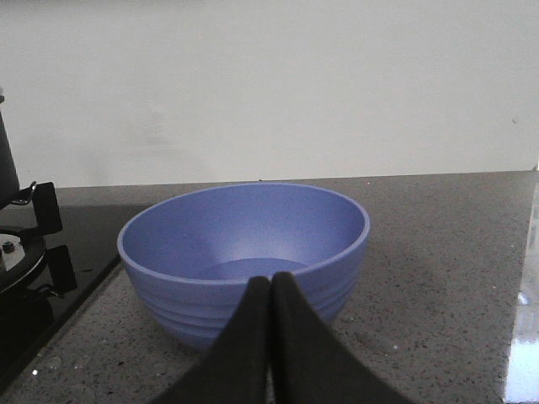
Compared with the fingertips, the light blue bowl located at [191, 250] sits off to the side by two inches to the left.
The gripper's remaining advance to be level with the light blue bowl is seven inches.
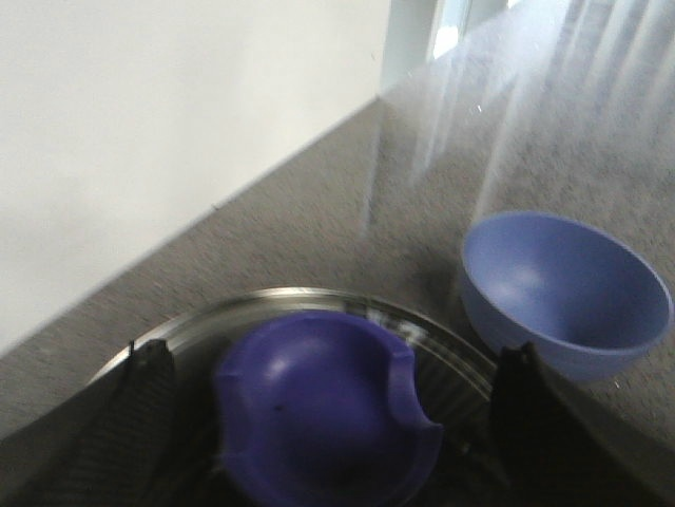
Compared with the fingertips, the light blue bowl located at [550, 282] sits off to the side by seven inches to the right.
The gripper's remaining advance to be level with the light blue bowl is eleven inches.
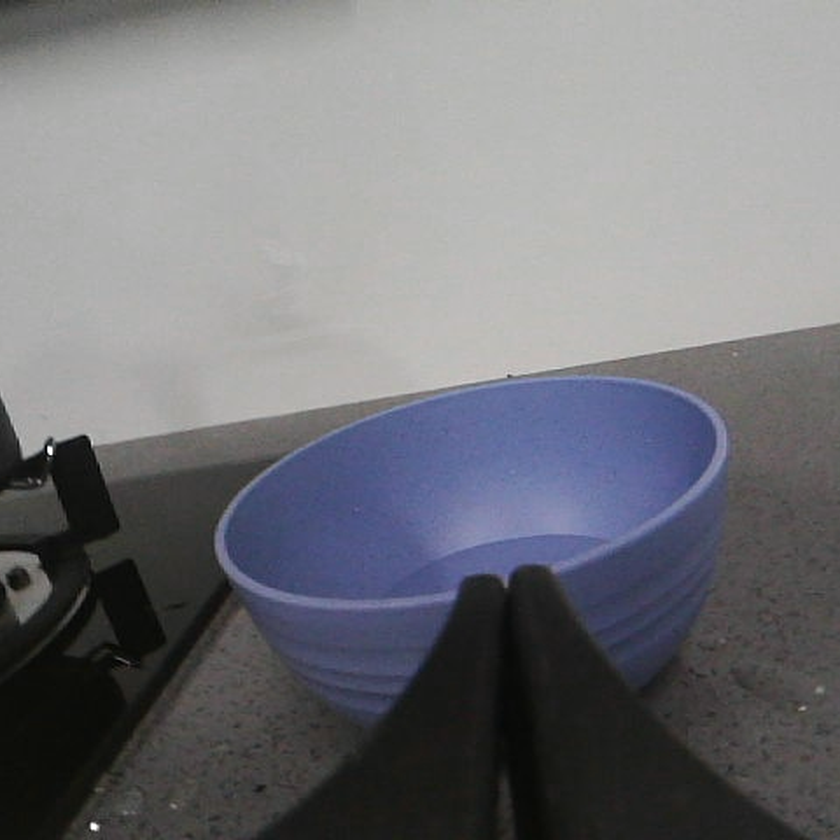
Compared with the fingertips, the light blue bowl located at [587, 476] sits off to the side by one inch to the right.
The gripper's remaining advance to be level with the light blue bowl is seven inches.
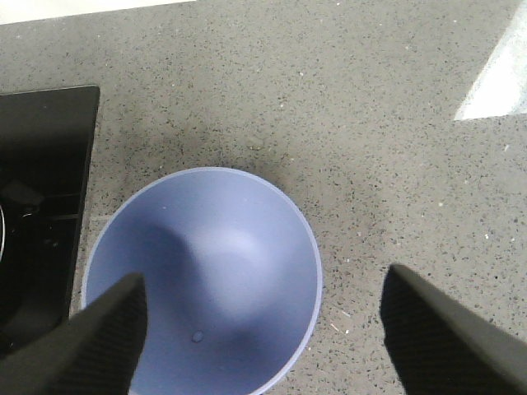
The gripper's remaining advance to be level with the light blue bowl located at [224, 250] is seven inches.
